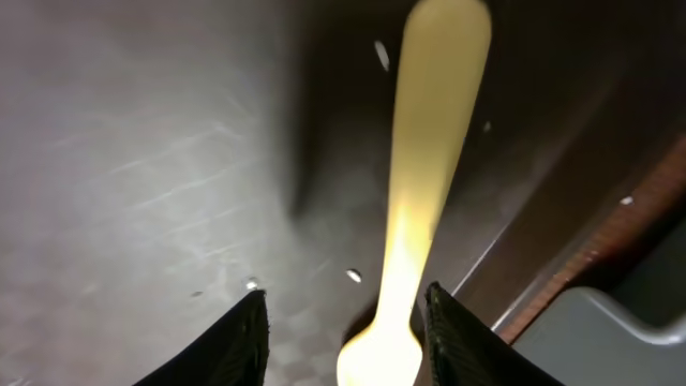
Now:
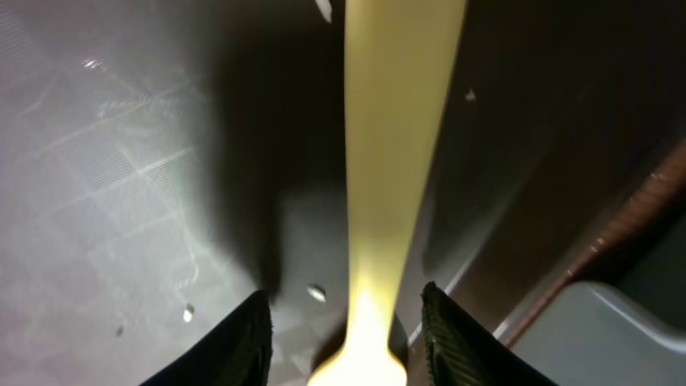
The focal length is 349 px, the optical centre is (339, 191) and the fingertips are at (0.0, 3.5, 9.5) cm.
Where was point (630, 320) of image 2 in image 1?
[621, 322]
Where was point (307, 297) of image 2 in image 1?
[346, 279]
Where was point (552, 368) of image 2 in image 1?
[549, 360]
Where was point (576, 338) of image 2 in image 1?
[570, 335]
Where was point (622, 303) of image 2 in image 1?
[614, 308]
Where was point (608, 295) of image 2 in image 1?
[602, 300]
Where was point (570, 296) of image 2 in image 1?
[567, 300]
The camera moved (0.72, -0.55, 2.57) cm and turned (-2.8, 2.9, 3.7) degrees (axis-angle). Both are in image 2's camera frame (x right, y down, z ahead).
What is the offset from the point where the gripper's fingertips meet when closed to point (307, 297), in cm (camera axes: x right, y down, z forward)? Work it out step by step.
Match in image 1: (346, 279)
Lens distortion: small
Without the rotation = (346, 279) rotated by (2.8, -2.9, -3.7) degrees = (333, 261)
Parallax in y = 261 − 297 = -36 px
Pixels from centre = 261 − 191 = 70 px
Depth = (focal length × move down − pixels from centre × move ahead) ÷ parallax = (349 × (-0.55) − 70 × 2.57) ÷ (-36) = (-191.95 − 179.9) ÷ (-36) = -371.85 ÷ (-36) = 10.3 cm
Right of the camera = (x − centre x) × depth ÷ focal length = (307 − 339) × 10.3 ÷ 349 = -0.9 cm
Down from the camera = (y − centre y) × depth ÷ focal length = (297 − 191) × 10.3 ÷ 349 = 3.1 cm
Offset = (right, down, depth) − fingertips = (-0.9, 3.1, 10.3) − (0.0, 3.5, 9.5) = (-0.9, -0.4, 0.8) cm
If I closed now, would that point be between the fingertips? maybe
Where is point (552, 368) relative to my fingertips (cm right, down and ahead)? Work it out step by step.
Match in image 1: (549, 360)
Lens distortion: small
Without the rotation = (549, 360) rotated by (2.8, -2.9, -3.7) degrees = (531, 322)
Parallax in y = 322 − 368 = -46 px
Pixels from centre = 322 − 191 = 131 px
Depth = (focal length × move down − pixels from centre × move ahead) ÷ parallax = (349 × (-0.55) − 131 × 2.57) ÷ (-46) = (-191.95 − 336.67) ÷ (-46) = -528.62 ÷ (-46) = 11.5 cm
Right of the camera = (x − centre x) × depth ÷ focal length = (552 − 339) × 11.5 ÷ 349 = 7.0 cm
Down from the camera = (y − centre y) × depth ÷ focal length = (368 − 191) × 11.5 ÷ 349 = 5.8 cm
Offset = (right, down, depth) − fingertips = (7.0, 5.8, 11.5) − (0.0, 3.5, 9.5) = (7.0, 2.3, 2.0) cm
If I closed now, would that point be between the fingertips? no
